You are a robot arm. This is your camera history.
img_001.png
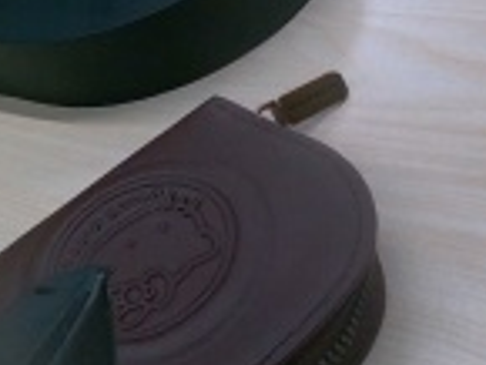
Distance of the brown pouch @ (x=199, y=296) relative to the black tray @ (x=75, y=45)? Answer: 11.8 cm
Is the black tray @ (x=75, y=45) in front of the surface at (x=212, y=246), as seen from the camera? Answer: no
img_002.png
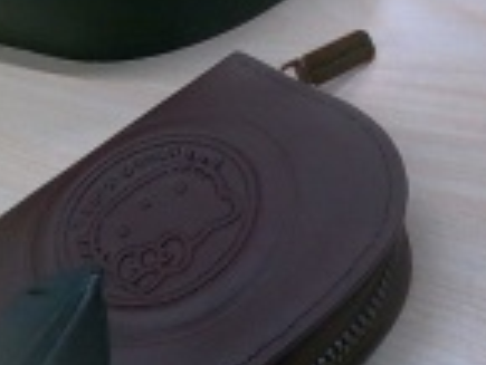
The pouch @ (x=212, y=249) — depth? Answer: 15.5 cm
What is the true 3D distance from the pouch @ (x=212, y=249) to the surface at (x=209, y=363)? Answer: 2.7 cm
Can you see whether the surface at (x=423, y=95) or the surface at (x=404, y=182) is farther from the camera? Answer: the surface at (x=423, y=95)
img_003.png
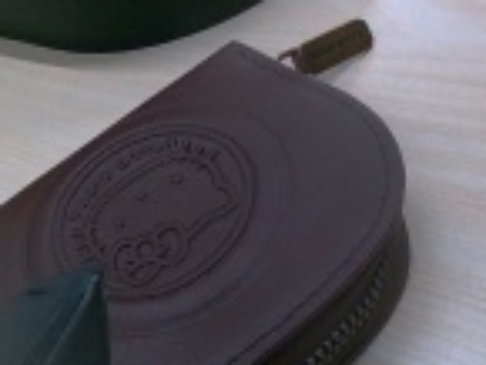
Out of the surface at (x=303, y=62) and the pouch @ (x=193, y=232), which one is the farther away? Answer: the surface at (x=303, y=62)
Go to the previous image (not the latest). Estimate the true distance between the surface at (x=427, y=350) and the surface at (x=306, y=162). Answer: 4.9 cm
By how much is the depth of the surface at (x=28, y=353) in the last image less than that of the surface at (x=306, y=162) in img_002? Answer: 8.8 cm
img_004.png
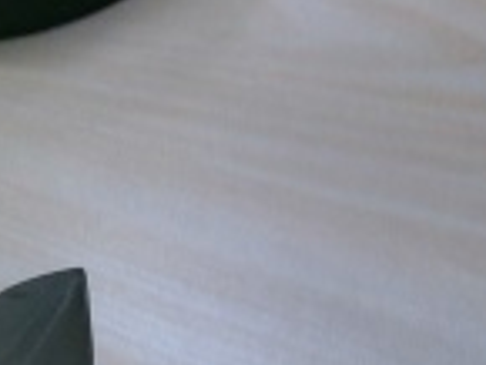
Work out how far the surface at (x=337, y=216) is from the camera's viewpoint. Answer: 17.0 cm
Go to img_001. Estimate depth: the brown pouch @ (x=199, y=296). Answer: 15.9 cm
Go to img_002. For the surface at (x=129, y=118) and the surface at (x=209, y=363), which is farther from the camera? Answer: the surface at (x=129, y=118)
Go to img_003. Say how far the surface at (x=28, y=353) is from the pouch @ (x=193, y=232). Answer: 8.3 cm
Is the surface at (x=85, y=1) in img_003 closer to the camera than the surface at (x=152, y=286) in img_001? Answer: no
